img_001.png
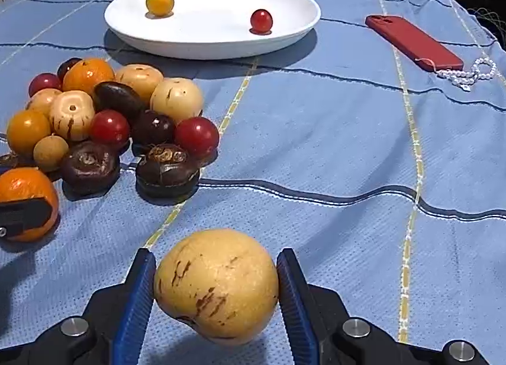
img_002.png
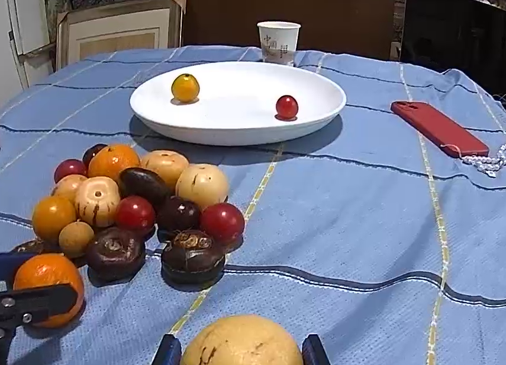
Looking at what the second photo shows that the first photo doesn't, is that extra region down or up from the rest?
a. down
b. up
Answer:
b
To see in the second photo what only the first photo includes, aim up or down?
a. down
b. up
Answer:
a
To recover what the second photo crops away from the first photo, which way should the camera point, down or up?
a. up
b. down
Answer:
b
